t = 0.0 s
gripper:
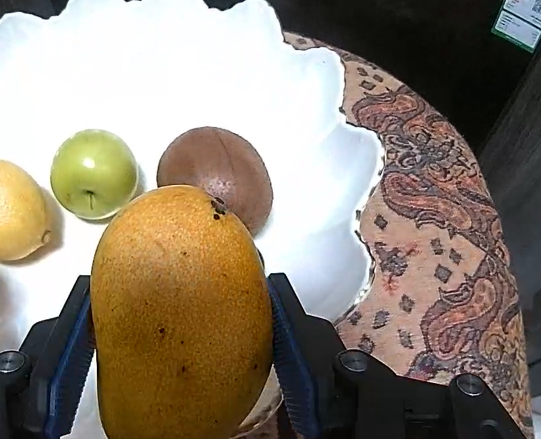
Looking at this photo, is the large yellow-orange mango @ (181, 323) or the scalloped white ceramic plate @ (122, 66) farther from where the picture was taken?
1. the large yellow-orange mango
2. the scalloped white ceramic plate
2. the scalloped white ceramic plate
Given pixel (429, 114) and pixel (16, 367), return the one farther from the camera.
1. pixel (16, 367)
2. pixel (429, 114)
2. pixel (429, 114)
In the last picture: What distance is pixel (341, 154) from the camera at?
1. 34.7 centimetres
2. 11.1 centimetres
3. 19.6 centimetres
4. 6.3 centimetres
3. 19.6 centimetres
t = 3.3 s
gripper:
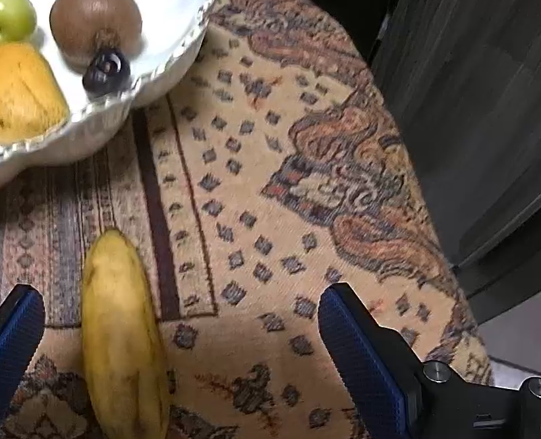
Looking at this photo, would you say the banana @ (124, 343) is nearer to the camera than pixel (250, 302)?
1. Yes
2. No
1. Yes
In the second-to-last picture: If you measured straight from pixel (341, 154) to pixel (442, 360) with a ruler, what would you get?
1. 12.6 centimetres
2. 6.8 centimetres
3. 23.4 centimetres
1. 12.6 centimetres
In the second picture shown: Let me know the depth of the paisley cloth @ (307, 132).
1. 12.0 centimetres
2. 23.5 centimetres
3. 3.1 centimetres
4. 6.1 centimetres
2. 23.5 centimetres
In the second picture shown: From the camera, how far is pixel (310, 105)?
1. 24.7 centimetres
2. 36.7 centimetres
1. 24.7 centimetres
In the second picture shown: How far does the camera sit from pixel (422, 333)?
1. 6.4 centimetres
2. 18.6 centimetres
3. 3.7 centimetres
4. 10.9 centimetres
2. 18.6 centimetres
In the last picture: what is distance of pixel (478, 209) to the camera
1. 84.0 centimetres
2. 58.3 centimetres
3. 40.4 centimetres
2. 58.3 centimetres
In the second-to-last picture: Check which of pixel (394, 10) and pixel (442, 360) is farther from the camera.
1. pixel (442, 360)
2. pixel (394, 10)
2. pixel (394, 10)
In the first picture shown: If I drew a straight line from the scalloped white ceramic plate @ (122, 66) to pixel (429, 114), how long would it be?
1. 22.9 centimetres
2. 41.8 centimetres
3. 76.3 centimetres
1. 22.9 centimetres
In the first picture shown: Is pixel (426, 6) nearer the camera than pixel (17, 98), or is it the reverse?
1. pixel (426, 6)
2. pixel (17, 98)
2. pixel (17, 98)
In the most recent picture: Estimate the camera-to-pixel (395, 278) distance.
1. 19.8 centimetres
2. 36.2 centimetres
1. 19.8 centimetres
